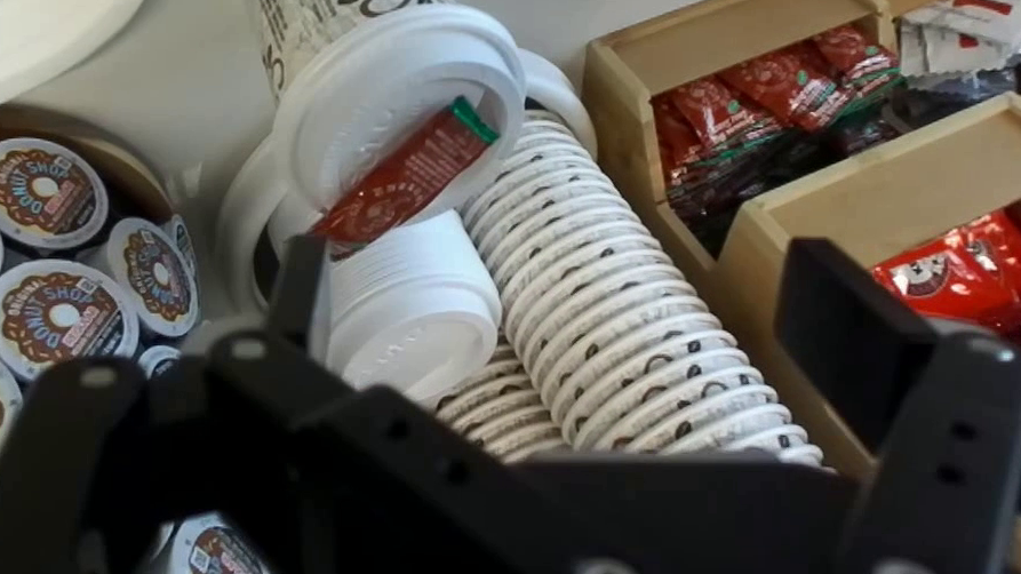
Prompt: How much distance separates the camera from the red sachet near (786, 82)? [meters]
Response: That's 0.456 meters.

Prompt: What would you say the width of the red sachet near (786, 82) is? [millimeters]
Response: It measures about 55 millimeters.

